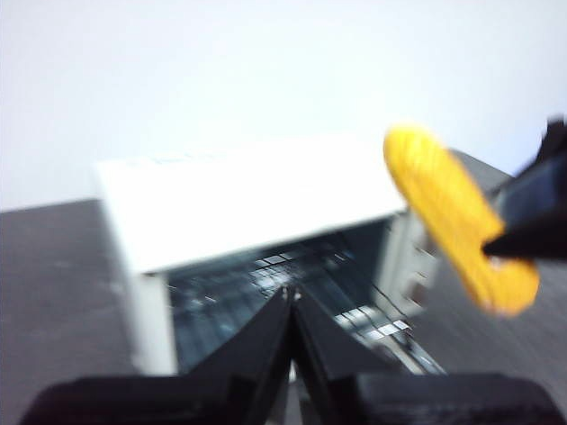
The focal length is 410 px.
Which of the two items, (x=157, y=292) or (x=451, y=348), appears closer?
(x=157, y=292)

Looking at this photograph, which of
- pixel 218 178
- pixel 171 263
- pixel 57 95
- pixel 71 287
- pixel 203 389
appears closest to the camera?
pixel 203 389

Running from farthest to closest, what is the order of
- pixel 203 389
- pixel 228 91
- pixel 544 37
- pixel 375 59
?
pixel 544 37
pixel 375 59
pixel 228 91
pixel 203 389

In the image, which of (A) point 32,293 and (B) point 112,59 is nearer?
(A) point 32,293

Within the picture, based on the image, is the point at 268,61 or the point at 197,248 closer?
the point at 197,248

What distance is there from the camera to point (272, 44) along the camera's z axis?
0.780 meters

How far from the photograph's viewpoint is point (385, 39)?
0.878 meters

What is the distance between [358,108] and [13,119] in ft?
2.226

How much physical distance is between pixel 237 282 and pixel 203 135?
1.209ft

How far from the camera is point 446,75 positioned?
1010 millimetres

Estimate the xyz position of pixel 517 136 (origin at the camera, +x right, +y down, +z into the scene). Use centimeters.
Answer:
(74.3, -24.1, 128.9)

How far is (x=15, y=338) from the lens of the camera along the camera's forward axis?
0.495 m

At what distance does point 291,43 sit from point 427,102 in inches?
16.78

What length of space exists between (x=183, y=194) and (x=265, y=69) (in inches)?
18.50

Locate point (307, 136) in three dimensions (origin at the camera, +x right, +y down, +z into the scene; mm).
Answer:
(54, -174, 931)

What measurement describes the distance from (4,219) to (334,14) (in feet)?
2.308

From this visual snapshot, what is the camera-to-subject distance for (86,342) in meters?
0.496

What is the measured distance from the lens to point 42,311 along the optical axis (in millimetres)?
535

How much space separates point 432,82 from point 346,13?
317 mm

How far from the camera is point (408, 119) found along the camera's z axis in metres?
1.040

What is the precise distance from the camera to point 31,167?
71.7cm

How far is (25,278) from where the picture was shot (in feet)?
1.921

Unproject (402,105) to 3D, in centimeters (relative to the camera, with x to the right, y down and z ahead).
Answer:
(29.3, -26.2, 100.2)
